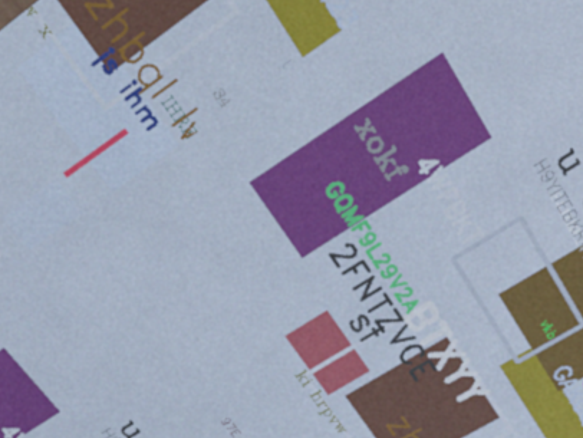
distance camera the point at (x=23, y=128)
The camera sees the point at (x=23, y=128) at a depth of 19.4 centimetres.
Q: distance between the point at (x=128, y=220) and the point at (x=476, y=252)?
distance from the point at (x=128, y=220) to the point at (x=476, y=252) is roughly 10.4 centimetres
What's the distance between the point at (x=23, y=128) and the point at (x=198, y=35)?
The real-world distance between the point at (x=23, y=128) and the point at (x=198, y=35) is approximately 5.6 centimetres.
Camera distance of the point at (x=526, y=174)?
Seen from the camera, the point at (x=526, y=174) lies at a depth of 20.8 centimetres.
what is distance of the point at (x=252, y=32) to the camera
Measured from the camera, the point at (x=252, y=32) is 19.1 centimetres away.
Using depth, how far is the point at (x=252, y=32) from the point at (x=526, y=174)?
The distance of the point at (x=252, y=32) from the point at (x=526, y=174) is about 8.8 centimetres.
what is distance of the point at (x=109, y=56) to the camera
Relative to the camera, the point at (x=109, y=56) sits at a depth of 19.0 centimetres.
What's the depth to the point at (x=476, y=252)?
The distance between the camera and the point at (x=476, y=252) comes out to 21.3 centimetres.
